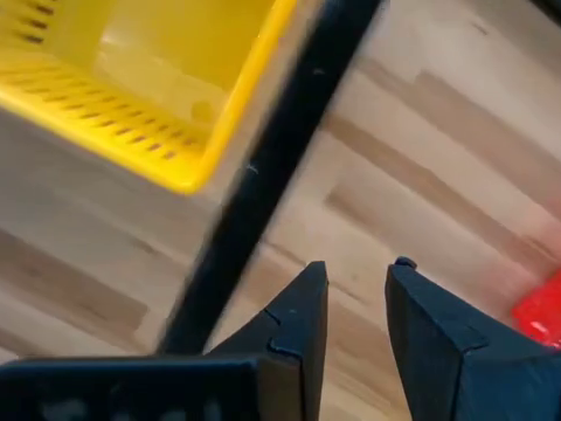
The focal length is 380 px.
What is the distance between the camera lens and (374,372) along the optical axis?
29.8cm

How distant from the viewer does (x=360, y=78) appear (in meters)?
0.246

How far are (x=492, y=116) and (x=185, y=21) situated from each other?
8.32 inches

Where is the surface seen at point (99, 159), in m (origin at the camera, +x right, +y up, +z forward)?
(-0.121, 0.034, 0.271)

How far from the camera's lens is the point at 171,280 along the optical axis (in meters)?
0.289

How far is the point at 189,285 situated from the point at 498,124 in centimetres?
25.0

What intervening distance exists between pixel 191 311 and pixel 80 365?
269mm

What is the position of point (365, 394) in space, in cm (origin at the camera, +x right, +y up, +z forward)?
(7.0, -15.1, 30.4)

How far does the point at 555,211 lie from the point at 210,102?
25.8 cm

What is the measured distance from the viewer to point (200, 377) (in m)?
0.035

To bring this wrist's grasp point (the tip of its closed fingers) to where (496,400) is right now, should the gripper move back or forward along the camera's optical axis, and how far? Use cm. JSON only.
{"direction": "back", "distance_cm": 5.8}

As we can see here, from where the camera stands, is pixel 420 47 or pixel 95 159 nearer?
pixel 420 47

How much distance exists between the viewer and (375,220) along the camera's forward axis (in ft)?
0.882

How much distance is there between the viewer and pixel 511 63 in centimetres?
23.7

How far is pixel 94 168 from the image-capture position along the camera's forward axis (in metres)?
0.273

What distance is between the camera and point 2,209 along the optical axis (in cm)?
28.3

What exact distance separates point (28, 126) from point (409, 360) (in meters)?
0.284

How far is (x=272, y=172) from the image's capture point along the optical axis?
0.871ft

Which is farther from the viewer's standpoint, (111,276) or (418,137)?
(111,276)

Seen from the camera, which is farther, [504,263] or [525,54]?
[504,263]

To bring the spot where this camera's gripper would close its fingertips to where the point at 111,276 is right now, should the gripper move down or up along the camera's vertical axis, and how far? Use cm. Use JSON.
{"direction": "down", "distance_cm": 3.0}

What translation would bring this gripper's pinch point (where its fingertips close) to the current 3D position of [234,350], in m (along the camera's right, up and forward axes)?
(-0.030, -0.003, -0.047)

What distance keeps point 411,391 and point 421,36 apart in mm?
228

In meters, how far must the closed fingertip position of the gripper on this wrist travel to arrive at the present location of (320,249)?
0.170

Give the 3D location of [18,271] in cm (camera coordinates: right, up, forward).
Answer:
(-18.7, -4.4, 29.4)
